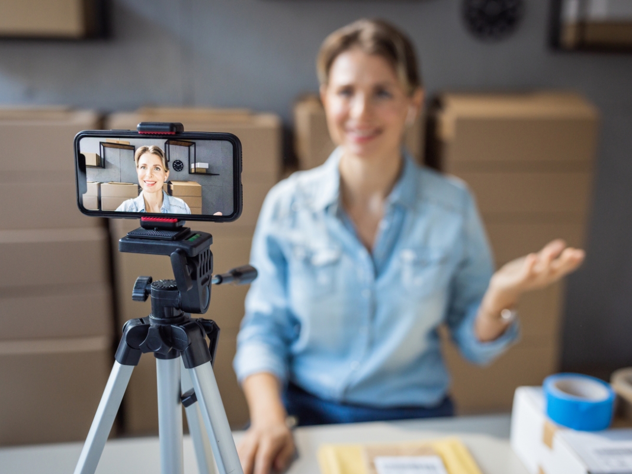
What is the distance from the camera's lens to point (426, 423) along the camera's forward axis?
0.78 m

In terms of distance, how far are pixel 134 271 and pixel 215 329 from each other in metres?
0.09

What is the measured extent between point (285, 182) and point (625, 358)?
174cm

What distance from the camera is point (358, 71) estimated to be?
1007 mm

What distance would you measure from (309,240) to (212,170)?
0.66m

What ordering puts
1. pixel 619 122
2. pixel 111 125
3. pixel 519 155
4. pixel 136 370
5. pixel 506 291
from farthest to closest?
pixel 619 122, pixel 519 155, pixel 506 291, pixel 111 125, pixel 136 370

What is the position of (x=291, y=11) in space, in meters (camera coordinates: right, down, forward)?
(-0.08, -0.73, 1.81)

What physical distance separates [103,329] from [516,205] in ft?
4.30

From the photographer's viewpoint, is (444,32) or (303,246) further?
(444,32)

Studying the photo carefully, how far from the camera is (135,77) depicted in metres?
1.79

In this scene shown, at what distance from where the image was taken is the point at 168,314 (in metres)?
0.41

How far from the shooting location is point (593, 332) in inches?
84.4

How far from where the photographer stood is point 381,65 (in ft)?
3.32

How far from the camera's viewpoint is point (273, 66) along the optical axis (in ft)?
6.05

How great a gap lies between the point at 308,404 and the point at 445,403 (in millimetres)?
259

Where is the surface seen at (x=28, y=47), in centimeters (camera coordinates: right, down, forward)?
(-89, -59, 173)

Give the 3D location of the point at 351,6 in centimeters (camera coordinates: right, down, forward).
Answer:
(12, -76, 182)

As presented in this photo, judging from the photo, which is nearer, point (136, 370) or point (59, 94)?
point (136, 370)

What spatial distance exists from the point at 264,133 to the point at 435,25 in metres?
1.17

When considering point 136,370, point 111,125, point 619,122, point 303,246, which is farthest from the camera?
point 619,122

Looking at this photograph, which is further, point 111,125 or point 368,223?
point 368,223

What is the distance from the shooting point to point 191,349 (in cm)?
41

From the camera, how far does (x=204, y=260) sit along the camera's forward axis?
0.40m
